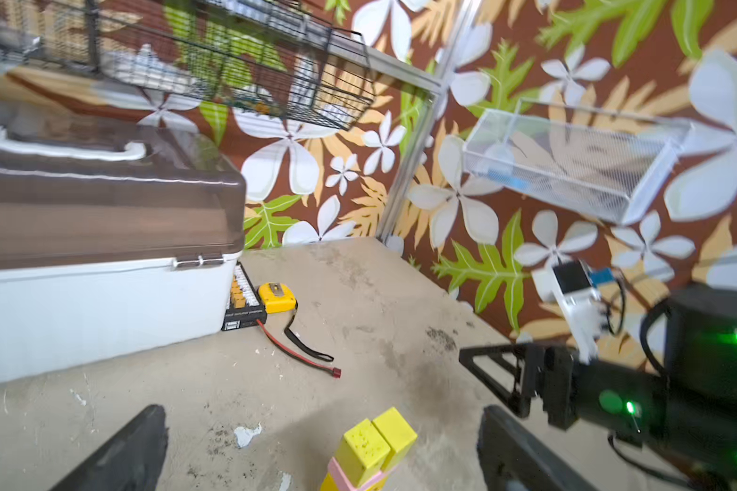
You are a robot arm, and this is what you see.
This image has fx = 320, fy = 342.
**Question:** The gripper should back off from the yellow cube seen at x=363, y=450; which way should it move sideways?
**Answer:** left

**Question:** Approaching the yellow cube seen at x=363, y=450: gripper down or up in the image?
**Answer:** down

